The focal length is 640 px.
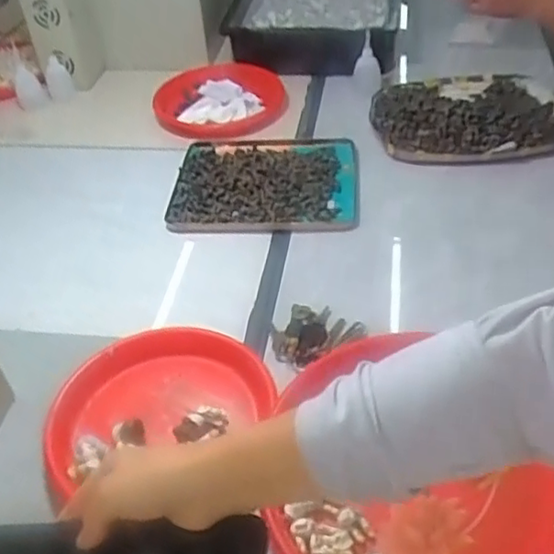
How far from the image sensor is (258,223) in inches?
34.75

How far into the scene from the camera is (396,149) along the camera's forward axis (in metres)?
0.983

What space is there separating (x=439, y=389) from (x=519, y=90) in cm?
88.2

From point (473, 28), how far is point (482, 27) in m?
0.021

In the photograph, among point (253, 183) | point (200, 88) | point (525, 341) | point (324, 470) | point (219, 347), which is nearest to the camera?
point (525, 341)

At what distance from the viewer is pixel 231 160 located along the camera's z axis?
1.014m

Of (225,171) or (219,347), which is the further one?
(225,171)

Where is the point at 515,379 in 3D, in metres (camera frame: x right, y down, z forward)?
(0.125, 0.053, 0.334)

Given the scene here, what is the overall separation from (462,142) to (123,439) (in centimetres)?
66.1

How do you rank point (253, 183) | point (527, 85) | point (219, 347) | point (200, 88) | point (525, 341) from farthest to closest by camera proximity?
point (200, 88) > point (527, 85) > point (253, 183) > point (219, 347) > point (525, 341)

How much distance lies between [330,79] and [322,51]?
0.058 meters

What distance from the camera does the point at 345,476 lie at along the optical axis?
37.8 cm

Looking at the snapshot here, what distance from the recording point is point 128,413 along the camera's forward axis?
64.5cm

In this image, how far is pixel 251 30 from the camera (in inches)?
49.19

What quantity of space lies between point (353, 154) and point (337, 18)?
0.586 meters

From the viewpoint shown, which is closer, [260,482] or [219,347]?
[260,482]

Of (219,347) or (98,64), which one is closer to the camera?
(219,347)

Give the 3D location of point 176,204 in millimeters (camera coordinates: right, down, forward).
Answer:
(-144, -103, 923)

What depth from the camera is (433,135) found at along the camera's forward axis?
38.35 inches

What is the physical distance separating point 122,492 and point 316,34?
0.966 meters

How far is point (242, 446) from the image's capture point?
0.397 meters

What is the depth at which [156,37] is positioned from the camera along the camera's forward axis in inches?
53.26

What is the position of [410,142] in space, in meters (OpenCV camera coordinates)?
(0.204, -0.206, 0.982)
